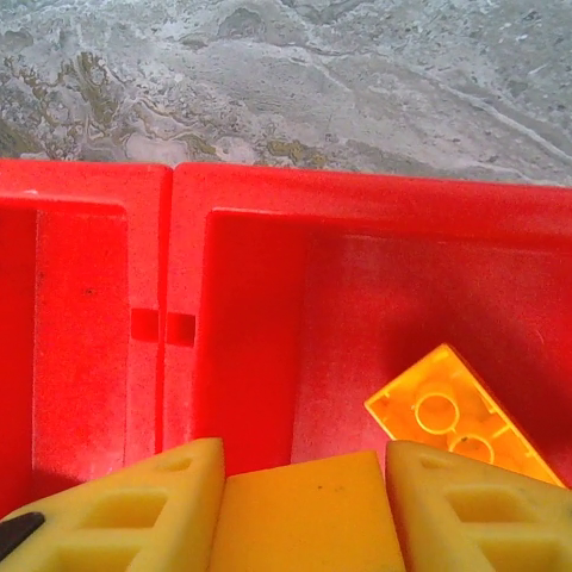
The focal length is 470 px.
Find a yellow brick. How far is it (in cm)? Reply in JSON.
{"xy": [303, 514], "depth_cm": 7.7}
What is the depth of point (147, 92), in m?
0.183
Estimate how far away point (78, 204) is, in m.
0.106
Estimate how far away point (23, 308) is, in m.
0.197
